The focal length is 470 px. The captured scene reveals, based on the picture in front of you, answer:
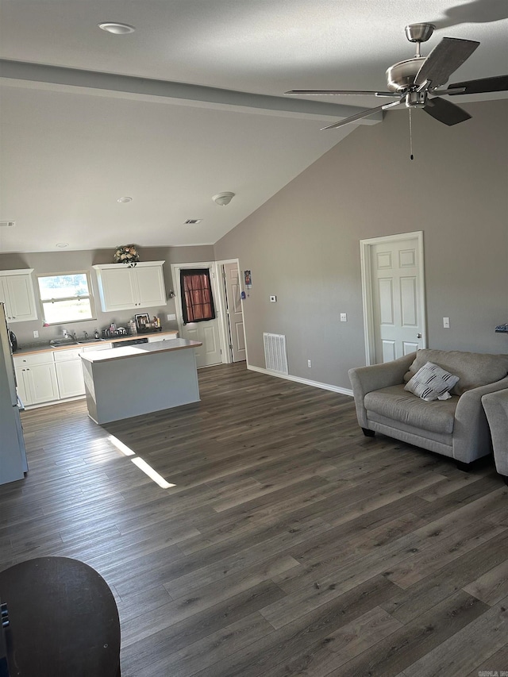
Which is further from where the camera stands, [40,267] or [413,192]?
[40,267]

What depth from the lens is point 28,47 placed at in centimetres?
283

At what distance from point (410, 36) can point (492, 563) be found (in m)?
2.96

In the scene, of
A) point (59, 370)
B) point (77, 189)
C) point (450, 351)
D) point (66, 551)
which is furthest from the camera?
point (59, 370)

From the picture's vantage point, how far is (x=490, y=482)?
357 centimetres

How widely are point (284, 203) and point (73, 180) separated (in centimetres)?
306

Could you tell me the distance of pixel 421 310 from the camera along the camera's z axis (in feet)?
17.0

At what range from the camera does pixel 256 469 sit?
426 cm

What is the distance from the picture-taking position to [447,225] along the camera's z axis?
482 centimetres

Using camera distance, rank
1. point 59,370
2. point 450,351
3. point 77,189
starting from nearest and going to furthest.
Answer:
point 450,351, point 77,189, point 59,370

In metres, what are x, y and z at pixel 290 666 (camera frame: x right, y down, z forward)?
(0.16, 1.47, 2.11)

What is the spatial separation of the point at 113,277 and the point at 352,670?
704 centimetres

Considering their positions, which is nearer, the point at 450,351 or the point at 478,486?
the point at 478,486

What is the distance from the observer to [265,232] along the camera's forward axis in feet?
25.1

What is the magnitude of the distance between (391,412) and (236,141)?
11.3ft

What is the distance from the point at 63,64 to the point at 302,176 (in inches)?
158

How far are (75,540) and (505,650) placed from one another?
2.71m

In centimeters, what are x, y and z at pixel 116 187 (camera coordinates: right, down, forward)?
(-169, -185, 580)

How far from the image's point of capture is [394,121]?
203 inches

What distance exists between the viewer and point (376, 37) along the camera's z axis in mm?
2730

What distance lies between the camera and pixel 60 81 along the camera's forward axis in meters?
3.65

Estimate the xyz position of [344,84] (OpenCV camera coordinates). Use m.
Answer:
(0.71, -1.99, 3.69)

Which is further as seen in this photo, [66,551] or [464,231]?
[464,231]
